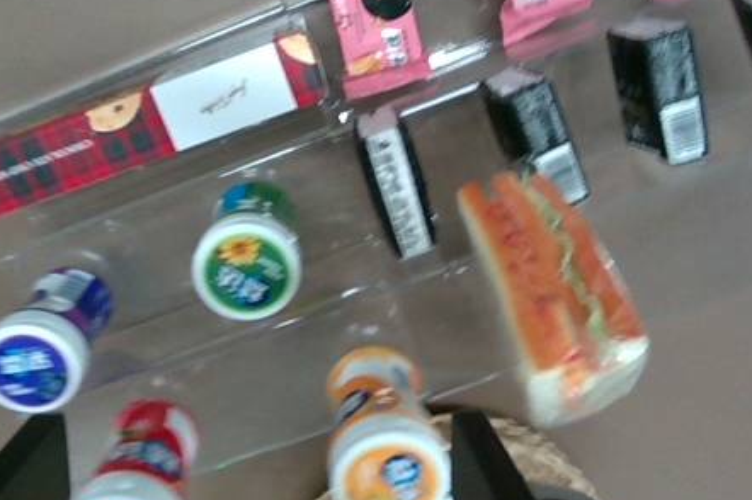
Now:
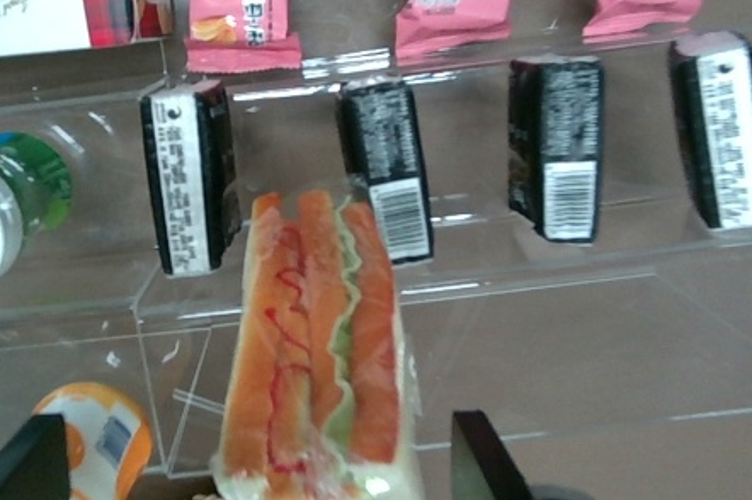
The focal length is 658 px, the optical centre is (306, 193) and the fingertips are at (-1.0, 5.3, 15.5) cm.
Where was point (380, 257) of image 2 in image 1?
[570, 209]
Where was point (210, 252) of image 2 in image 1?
[429, 235]
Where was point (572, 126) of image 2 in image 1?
[676, 77]
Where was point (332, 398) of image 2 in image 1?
[582, 309]
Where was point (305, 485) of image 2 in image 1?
[582, 367]
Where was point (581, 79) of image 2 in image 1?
[675, 41]
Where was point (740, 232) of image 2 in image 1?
out of view
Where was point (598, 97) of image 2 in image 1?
[690, 51]
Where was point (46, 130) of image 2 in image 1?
[265, 175]
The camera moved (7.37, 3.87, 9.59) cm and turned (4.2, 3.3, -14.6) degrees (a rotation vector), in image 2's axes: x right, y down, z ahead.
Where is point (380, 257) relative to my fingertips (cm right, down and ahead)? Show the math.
In image 1: (570, 209)
Lens distortion: small
Without the rotation = (570, 209) rotated by (-4.2, -3.3, 14.6) degrees = (511, 317)
Shift in x = 511 − 380 = 131 px
Pixels from centre = 511 − 306 = 205 px
Depth = (focal length × move right − pixels from centre × move ahead) / shift = (658 × 7.37 − 205 × 9.59) / 131 = (4849.46 − 1965.95) / 131 = 2883.51 / 131 = 22.0 cm
Right of the camera = (x − centre x) × depth / focal length = (380 − 306) × 22.0 / 658 = 2.5 cm
Down from the camera = (y − centre y) × depth / focal length = (257 − 193) × 22.0 / 658 = 2.1 cm
Offset = (right, down, depth) − fingertips = (2.5, 2.1, 22.0) − (-1.0, 5.3, 15.5) = (3.5, -3.2, 6.5) cm
Between the fingers? no
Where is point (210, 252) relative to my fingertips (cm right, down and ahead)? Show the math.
In image 1: (429, 235)
Lens distortion: small
Without the rotation = (429, 235) rotated by (-4.2, -3.3, 14.6) degrees = (371, 308)
Shift in x = 371 − 210 = 161 px
Pixels from centre = 371 − 306 = 65 px
Depth = (focal length × move right − pixels from centre × move ahead) / shift = (658 × 7.37 − 65 × 9.59) / 161 = (4849.46 − 623.35) / 161 = 4226.11 / 161 = 26.2 cm
Right of the camera = (x − centre x) × depth / focal length = (210 − 306) × 26.2 / 658 = -3.8 cm
Down from the camera = (y − centre y) × depth / focal length = (252 − 193) × 26.2 / 658 = 2.3 cm
Offset = (right, down, depth) − fingertips = (-3.8, 2.3, 26.2) − (-1.0, 5.3, 15.5) = (-2.8, -3.0, 10.7) cm
Between the fingers? no
